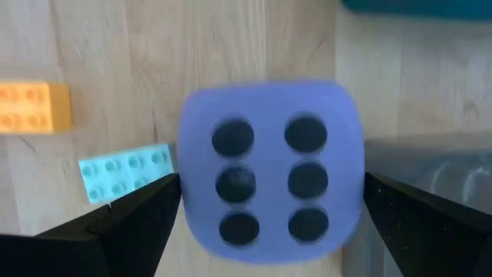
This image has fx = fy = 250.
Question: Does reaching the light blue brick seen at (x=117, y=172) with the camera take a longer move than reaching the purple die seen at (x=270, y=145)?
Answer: yes

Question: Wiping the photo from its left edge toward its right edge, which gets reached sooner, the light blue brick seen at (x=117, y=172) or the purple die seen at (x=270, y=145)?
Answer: the light blue brick

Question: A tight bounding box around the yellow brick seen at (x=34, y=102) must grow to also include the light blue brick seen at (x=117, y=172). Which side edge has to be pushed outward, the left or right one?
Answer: right

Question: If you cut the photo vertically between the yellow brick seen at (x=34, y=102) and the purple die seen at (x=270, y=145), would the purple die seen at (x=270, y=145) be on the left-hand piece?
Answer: no

